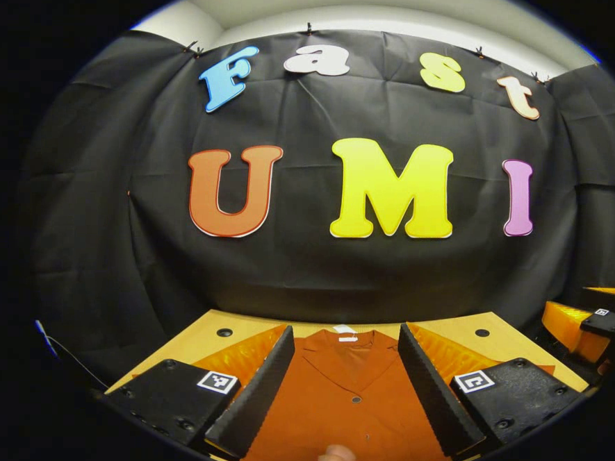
<question>Camera distance of the wooden table seen at [199, 338], in cm? Tell me briefly.</question>
<answer>55.4 cm from the camera.</answer>
<question>Say the depth of point [208, 212]. In cm, please. Tell me briefly.</question>
<answer>Depth: 63.1 cm.</answer>
<question>Tell me the distance from the camera to the rust-orange button-up garment seen at [345, 398]. In cm, please. Tell me briefly.</question>
<answer>30.8 cm.</answer>
<question>Point [281, 272] is how far from the camera, in cm? Tell me briefly.</question>
<answer>62.8 cm, roughly.</answer>
<question>Compute the norm of the vector from the rust-orange button-up garment seen at [345, 398] to point [281, 272]. In cm, please. Answer in a sentence.</question>
<answer>That's roughly 41.7 cm.</answer>
<question>Find the depth of point [463, 342]. In cm, please. Tell me briefly.</question>
<answer>Roughly 43.2 cm.</answer>
<question>Report the depth value at point [174, 179]. In cm, please. Tell me briefly.</question>
<answer>Around 63.7 cm.</answer>
